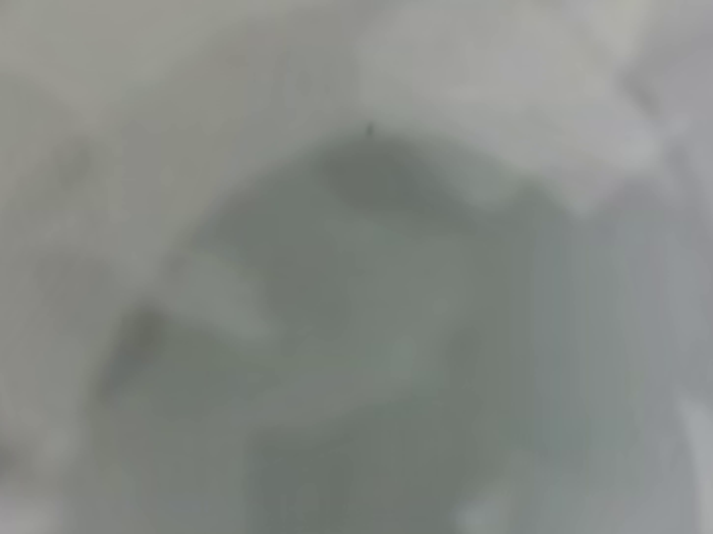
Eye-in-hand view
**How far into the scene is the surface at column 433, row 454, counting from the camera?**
about 11.4 in

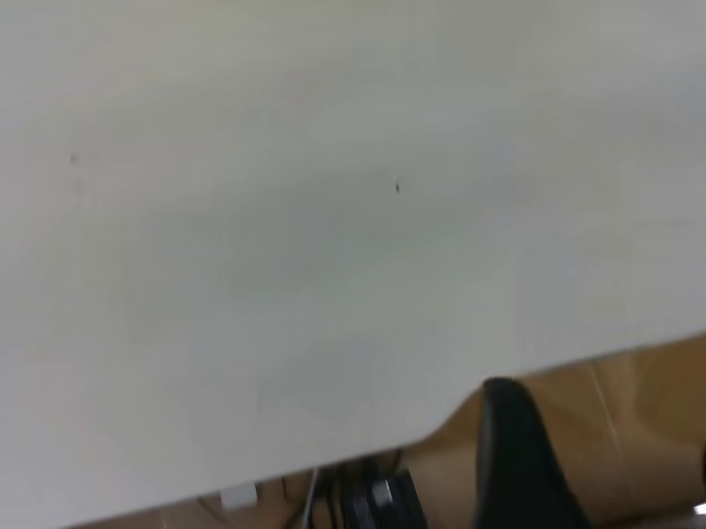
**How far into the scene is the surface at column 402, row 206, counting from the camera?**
about 17.3 in

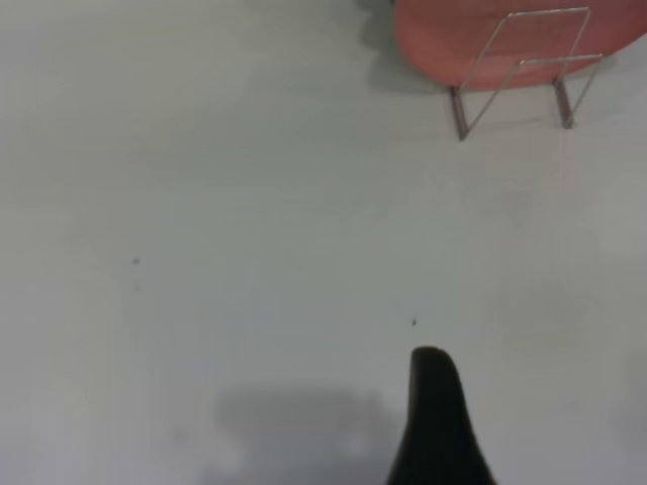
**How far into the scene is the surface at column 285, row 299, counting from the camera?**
about 18.5 in

